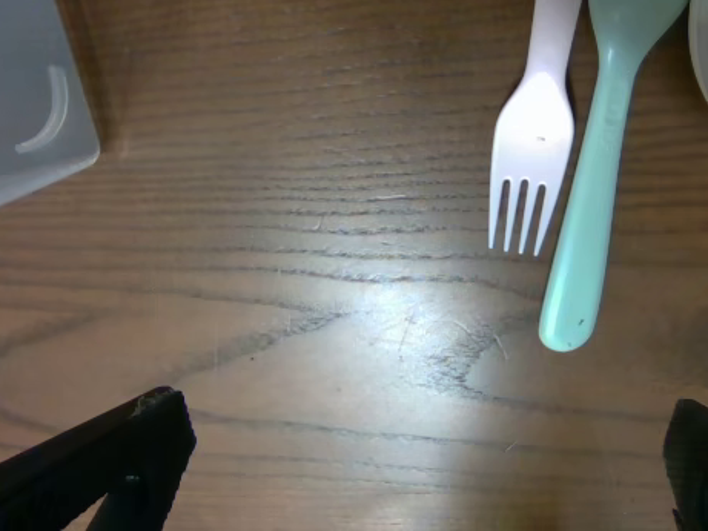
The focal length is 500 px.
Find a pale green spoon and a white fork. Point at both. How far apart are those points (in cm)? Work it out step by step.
Pale green spoon: at (635, 3), depth ≈ 14.7 cm
White fork: at (536, 125), depth ≈ 16.0 cm
Offset in the image plane ≈ 4.2 cm
Depth offset = 16.0 − 14.7 = 1.3 cm
Distance = √(offset in the image plane² + depth offset²) = √(4.2² + 1.3²) = 4.4 cm
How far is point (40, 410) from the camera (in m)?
0.241
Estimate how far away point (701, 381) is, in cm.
19.7
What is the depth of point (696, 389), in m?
0.198
